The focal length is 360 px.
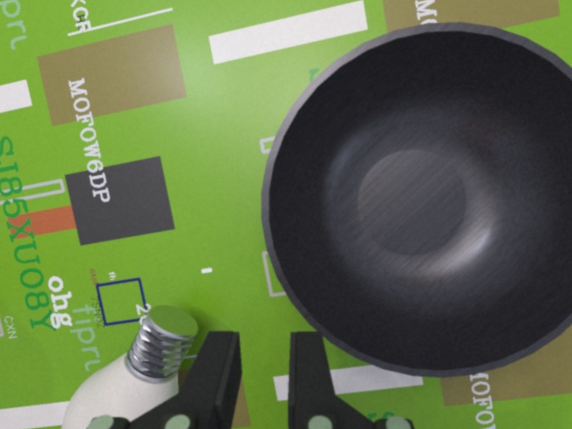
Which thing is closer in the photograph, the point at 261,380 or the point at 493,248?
the point at 493,248

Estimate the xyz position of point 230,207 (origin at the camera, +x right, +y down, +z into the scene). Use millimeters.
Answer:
(-29, -3, 191)

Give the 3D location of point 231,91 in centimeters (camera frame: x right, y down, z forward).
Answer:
(-2.8, -6.3, 18.7)

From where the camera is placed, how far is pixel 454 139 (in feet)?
0.555

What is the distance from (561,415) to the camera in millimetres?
177

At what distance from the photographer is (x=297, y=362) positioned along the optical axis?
89 millimetres

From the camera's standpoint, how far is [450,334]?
0.154 m

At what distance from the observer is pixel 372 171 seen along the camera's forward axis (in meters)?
0.176

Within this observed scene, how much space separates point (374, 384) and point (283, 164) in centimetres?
12.7

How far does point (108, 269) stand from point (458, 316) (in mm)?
182

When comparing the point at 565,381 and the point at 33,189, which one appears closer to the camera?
the point at 565,381

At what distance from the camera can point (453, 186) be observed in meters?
0.172

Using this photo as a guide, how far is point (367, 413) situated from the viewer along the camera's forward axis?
190 millimetres

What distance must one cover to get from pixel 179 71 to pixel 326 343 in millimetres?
162

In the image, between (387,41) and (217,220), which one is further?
(217,220)

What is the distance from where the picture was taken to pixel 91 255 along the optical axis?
204mm

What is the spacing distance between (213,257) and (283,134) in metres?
0.087
